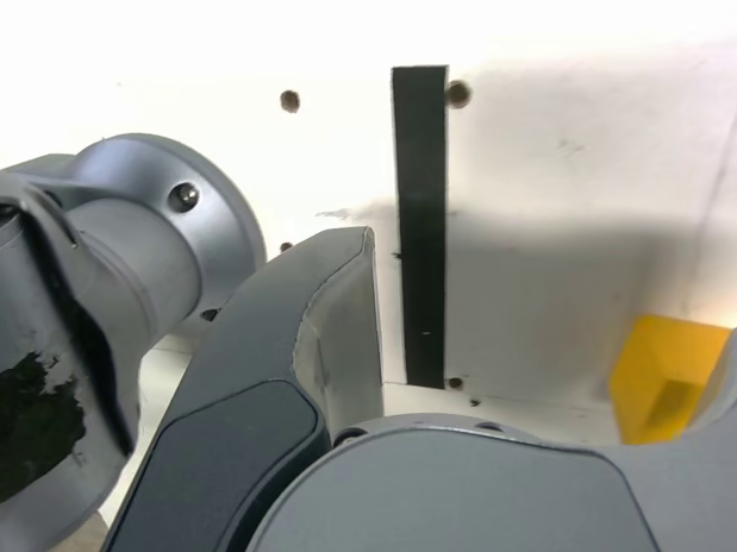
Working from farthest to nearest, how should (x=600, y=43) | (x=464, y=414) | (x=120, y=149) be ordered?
1. (x=464, y=414)
2. (x=120, y=149)
3. (x=600, y=43)

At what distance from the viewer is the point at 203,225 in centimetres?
19.9

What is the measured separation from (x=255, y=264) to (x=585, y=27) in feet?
0.511

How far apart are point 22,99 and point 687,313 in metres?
0.303

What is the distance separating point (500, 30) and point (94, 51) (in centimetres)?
16.2

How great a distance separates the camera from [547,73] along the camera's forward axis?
0.153 m

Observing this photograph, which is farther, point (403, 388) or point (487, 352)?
point (403, 388)

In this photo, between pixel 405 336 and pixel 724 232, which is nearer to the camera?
pixel 724 232

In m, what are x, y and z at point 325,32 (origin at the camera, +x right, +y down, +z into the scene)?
(-0.015, -0.087, 0.164)

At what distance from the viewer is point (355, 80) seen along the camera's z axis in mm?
170

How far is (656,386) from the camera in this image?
161mm

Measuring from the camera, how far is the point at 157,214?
0.636 ft

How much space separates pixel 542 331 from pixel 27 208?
192 millimetres

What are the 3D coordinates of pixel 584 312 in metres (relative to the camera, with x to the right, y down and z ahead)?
(0.090, 0.015, 0.193)

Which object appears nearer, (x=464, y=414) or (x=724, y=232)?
(x=724, y=232)

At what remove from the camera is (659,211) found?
0.542ft

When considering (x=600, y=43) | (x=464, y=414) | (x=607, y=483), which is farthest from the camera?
(x=464, y=414)

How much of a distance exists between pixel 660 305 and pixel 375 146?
128 mm

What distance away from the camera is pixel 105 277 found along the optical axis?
161 millimetres

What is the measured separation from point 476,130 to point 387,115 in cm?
3.3

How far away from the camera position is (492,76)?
0.158 metres

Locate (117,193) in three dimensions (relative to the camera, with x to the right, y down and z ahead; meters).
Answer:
(-0.105, -0.035, 0.193)

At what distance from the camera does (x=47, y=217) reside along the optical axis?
13.6cm
